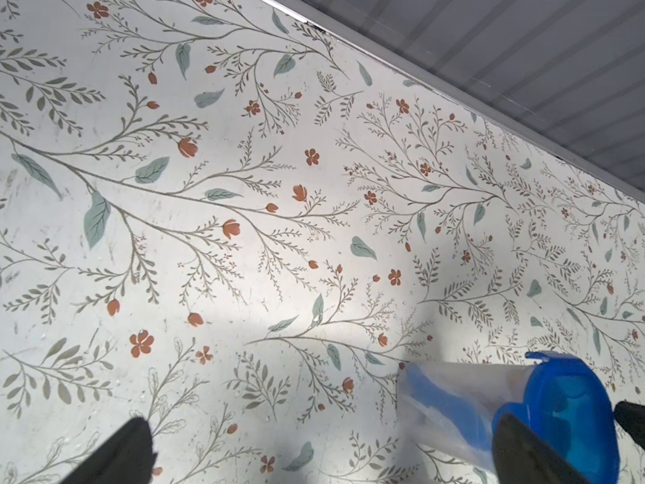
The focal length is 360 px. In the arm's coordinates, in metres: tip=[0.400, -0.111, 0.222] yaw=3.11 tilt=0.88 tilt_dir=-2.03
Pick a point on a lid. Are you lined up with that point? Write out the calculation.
Lid: pixel (566, 410)
Where the gripper would land if lowered straight down: (198, 380)
Error right in the image: about 0.205 m
Error up in the image: about -0.017 m
Image right, in the arm's axes = (cos(yaw), sin(yaw)) = (cos(3.11), sin(3.11)) = (-1.000, 0.032)
Image up, in the arm's axes = (-sin(yaw), cos(yaw)) = (-0.032, -1.000)
Move = error right * image right + error up * image up = 0.205 * (-1.000, 0.032) + (-0.017) * (-0.032, -1.000) = (-0.204, 0.024) m
Goal = tip + move = (0.400, -0.111) + (-0.204, 0.024) = (0.196, -0.087) m
Length of the move = sqrt((-0.204)^2 + 0.024^2) = 0.205 m
Lined up (within 0.02 m)? 0.205 >= 0.02, so no
